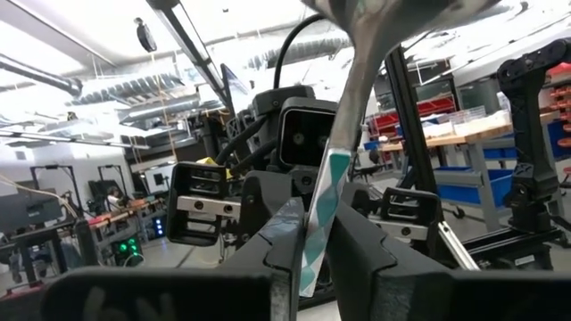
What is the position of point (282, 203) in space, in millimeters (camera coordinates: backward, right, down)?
(-183, -3, 26)

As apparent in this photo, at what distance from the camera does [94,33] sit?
2.956 meters

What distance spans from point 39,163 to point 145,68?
2.349 metres

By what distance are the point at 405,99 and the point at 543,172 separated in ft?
1.151

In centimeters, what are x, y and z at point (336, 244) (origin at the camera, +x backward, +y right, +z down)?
(-9.2, 1.6, 2.6)

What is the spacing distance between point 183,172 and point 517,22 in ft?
20.747

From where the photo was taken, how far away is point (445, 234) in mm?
611

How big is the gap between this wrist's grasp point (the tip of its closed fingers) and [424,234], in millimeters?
121

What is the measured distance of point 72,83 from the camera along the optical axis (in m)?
3.273

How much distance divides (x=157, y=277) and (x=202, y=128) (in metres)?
1.040

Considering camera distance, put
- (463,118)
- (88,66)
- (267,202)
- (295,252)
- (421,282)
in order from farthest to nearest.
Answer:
(88,66) → (463,118) → (267,202) → (295,252) → (421,282)

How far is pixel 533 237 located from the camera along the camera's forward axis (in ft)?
2.116

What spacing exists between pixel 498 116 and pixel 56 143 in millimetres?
5684

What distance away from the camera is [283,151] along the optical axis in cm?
21.9

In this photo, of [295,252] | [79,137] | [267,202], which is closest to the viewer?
[295,252]

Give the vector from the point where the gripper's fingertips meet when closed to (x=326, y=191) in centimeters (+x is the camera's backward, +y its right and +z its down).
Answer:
(2.4, 0.1, -1.1)

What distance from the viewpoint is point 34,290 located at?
2.985m

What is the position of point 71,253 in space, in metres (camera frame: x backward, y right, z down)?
(-3.784, -2.860, 1.197)

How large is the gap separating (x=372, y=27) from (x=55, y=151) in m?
5.594

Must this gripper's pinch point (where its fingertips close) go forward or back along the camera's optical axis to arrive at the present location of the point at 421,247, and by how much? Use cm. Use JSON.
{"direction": "forward", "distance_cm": 8.5}

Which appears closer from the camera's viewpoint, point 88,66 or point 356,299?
point 356,299

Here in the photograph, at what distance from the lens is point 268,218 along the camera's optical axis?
18.2 cm

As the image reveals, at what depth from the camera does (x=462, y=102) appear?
530.6cm

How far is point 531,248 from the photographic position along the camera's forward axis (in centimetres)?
64.4

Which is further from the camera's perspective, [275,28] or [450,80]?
[450,80]

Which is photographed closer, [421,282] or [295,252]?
[421,282]

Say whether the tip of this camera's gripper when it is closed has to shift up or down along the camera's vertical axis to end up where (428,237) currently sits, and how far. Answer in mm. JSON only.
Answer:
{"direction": "down", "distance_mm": 31}
